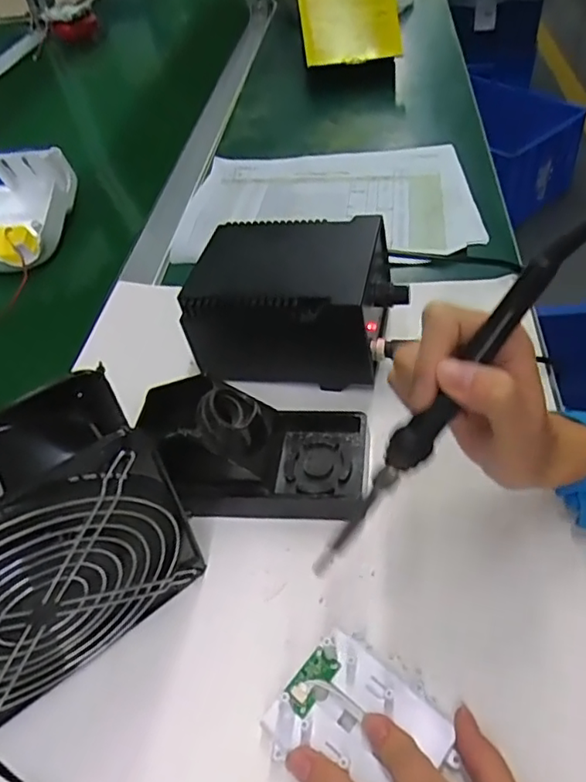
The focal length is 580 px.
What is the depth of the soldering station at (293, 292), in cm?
47.6
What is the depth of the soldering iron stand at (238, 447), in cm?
38.2
